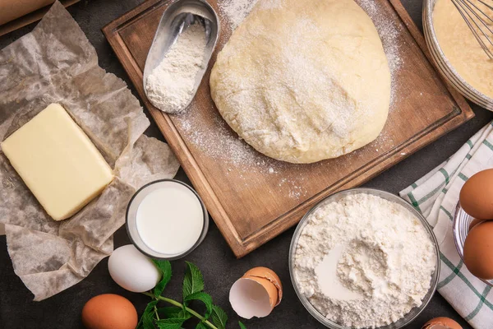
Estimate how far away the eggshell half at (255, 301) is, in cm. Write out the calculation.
Edge pixels: (228, 298), (276, 298)
Real size ~ 5.0 cm
Size in the image = 276 - 228 = 48 px
Focal length ~ 680 px
Depth = focal length * real size / size in the image = 680 * 5.0 / 48 = 70.8 cm
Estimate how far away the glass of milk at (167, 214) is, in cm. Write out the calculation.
Edge pixels: (125, 219), (209, 219)
Real size ~ 8.8 cm
Size in the image = 209 - 125 = 84 px
Depth = focal length * real size / size in the image = 680 * 8.8 / 84 = 71.2 cm
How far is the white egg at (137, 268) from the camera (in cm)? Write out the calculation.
Edge pixels: (111, 253), (154, 287)
Real size ~ 5.8 cm
Size in the image = sqrt((154 - 111)**2 + (287 - 253)**2) = 55 px
Depth = focal length * real size / size in the image = 680 * 5.8 / 55 = 71.7 cm
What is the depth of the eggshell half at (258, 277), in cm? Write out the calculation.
Edge pixels: (247, 270), (280, 301)
Real size ~ 4.7 cm
Size in the image = sqrt((280 - 247)**2 + (301 - 270)**2) = 45 px
Depth = focal length * real size / size in the image = 680 * 4.7 / 45 = 71.0 cm
